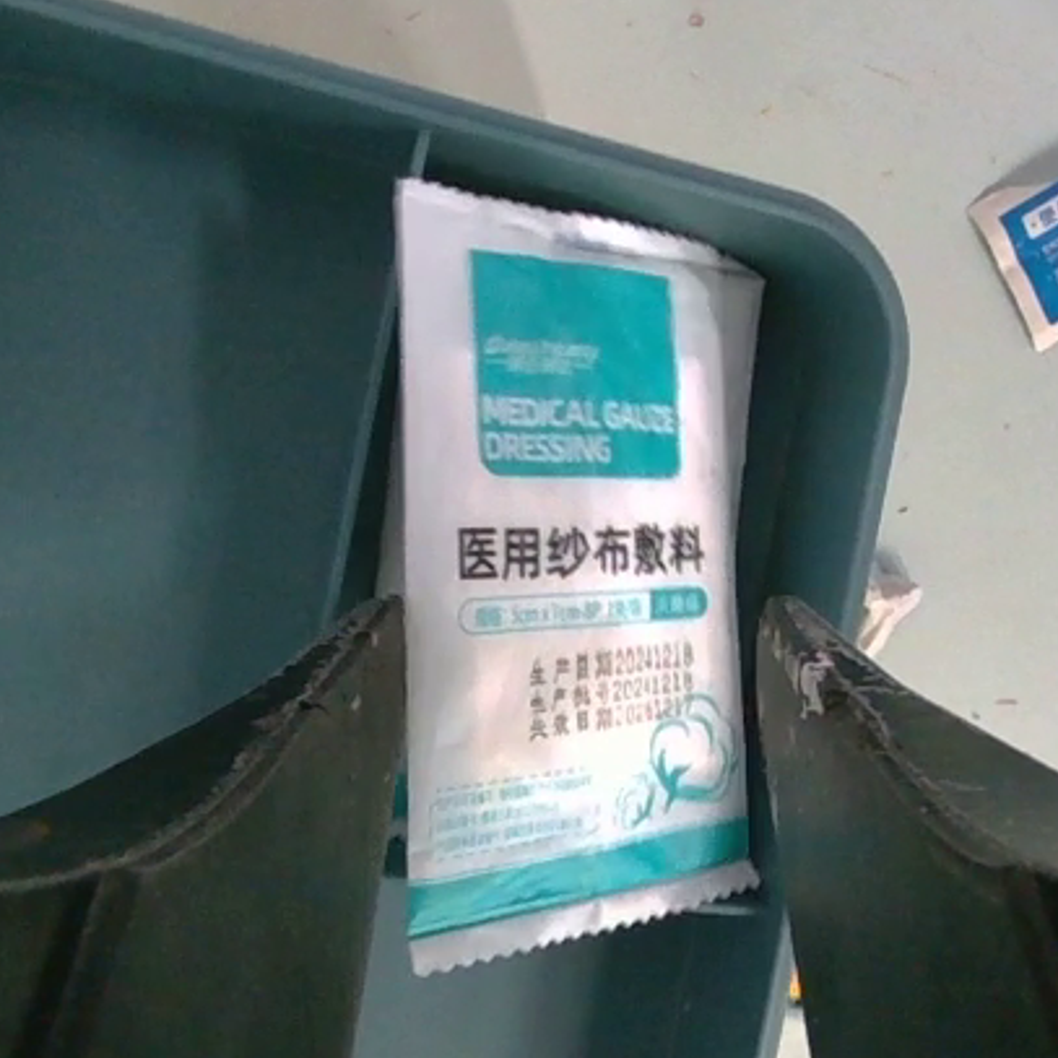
**Should a planner that only sees the left half of the picture be able to grasp the dark teal tray at pixel (1, 432)?**
yes

**If you push the dark teal tray at pixel (1, 432) toward the centre of the photo, on which side of it are you, right or left?**
left

